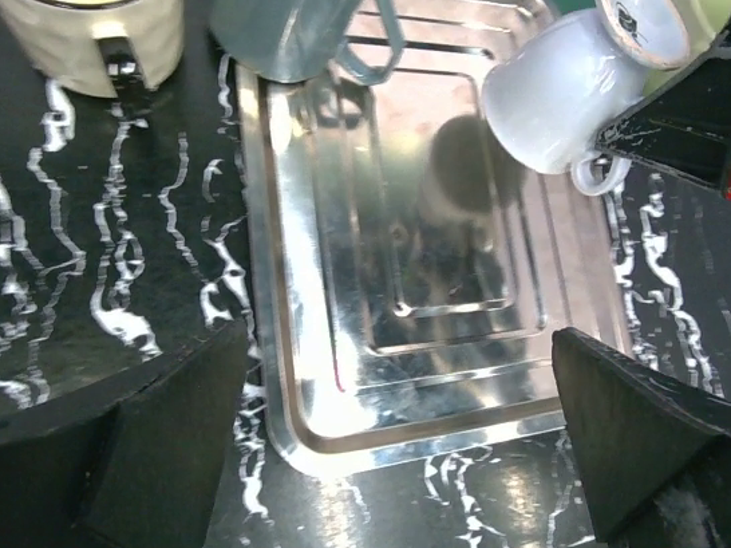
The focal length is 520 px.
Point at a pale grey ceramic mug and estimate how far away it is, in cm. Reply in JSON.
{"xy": [287, 3], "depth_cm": 27.0}
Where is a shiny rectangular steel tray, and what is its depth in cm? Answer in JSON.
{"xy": [421, 264], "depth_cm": 34.6}
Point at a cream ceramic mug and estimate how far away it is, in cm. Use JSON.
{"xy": [93, 14], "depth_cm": 22.7}
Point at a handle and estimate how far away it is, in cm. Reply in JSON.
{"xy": [367, 74], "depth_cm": 33.8}
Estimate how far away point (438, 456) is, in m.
0.323
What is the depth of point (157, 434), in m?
0.094
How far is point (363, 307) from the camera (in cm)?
32.6
